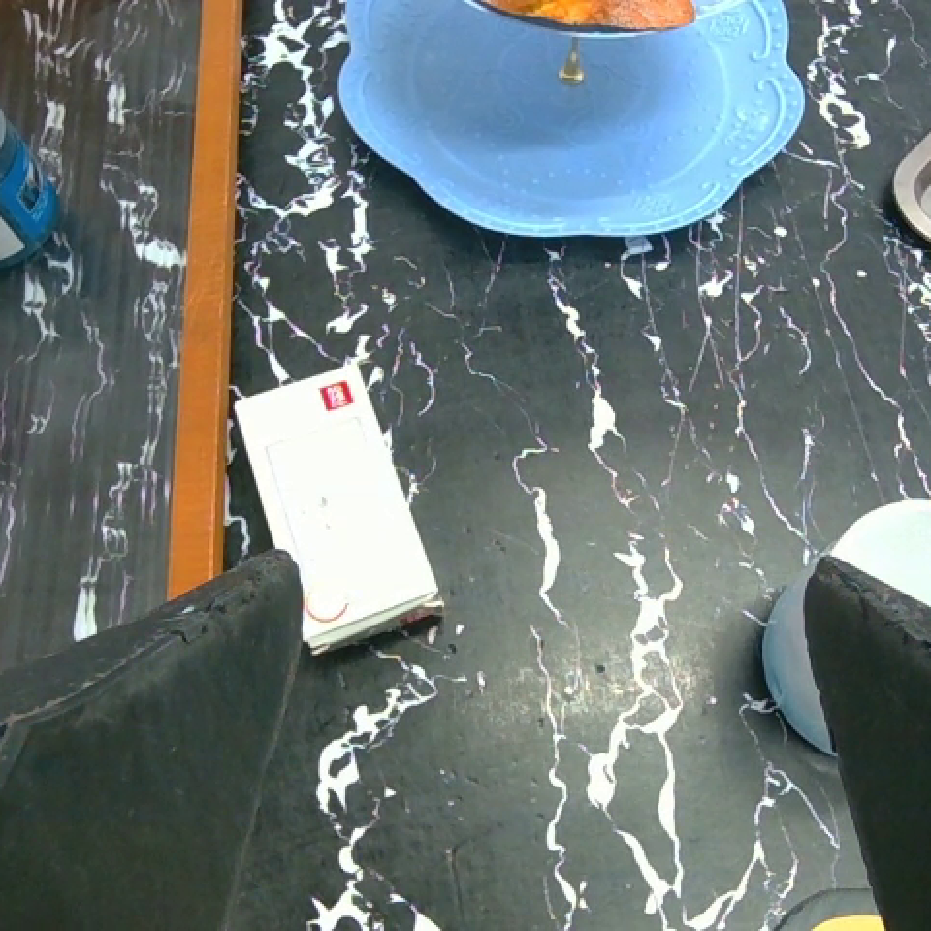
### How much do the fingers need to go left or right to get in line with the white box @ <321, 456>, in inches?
Left: 3.9 inches.

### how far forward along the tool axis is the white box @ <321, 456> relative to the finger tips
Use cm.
~14.6 centimeters.

